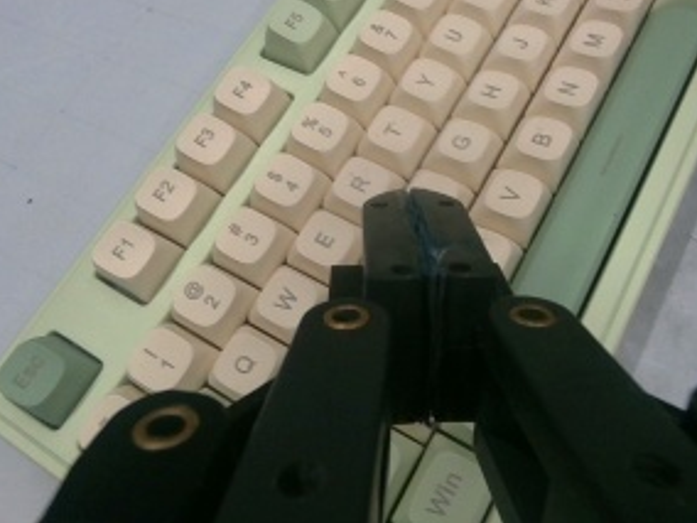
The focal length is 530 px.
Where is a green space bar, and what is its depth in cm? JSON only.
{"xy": [573, 239], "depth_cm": 13.3}
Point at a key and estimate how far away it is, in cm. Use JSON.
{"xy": [136, 256], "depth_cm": 14.0}
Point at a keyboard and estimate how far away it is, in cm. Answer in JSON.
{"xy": [516, 92], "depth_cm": 15.0}
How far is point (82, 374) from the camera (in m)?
0.136
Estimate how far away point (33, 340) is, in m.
0.133
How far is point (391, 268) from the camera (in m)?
0.087
